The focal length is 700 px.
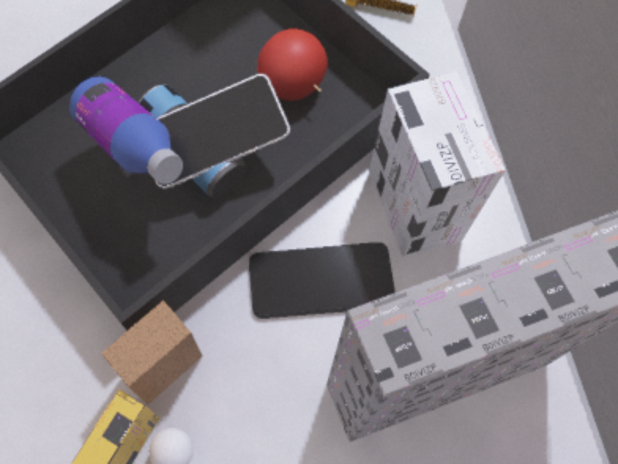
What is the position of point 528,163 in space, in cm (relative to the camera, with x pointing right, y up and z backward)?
(46.3, 14.6, -153.2)

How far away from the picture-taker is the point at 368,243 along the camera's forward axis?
0.734m

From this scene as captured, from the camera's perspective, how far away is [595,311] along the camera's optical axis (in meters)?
0.455

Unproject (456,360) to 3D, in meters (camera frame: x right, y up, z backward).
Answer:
(0.089, -0.078, -0.440)

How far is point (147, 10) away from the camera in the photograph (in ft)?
2.618

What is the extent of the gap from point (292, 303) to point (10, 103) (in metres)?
0.379

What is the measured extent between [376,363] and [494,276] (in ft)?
0.315

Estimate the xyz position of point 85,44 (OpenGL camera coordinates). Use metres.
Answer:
(-0.250, 0.210, -0.764)

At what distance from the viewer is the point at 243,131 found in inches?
28.05

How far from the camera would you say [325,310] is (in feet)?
2.316

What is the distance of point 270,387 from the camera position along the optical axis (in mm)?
683

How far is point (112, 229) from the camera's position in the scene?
73.7 cm

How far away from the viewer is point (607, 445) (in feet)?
4.631

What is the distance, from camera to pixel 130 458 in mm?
633
